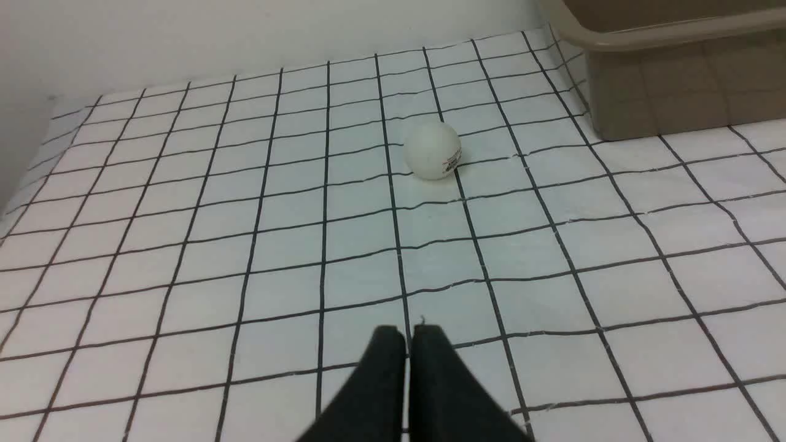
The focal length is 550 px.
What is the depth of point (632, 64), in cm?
33.9
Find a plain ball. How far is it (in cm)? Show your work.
Location: (432, 145)
Opposite edges: (432, 121), (432, 179)
Size in the image = 179 - 121 = 58 px
Real size ≈ 3.9 cm
Depth = focal length · real size / size in the image = 550 · 3.9 / 58 = 37.0 cm
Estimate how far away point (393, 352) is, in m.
0.101
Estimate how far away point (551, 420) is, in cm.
24.6
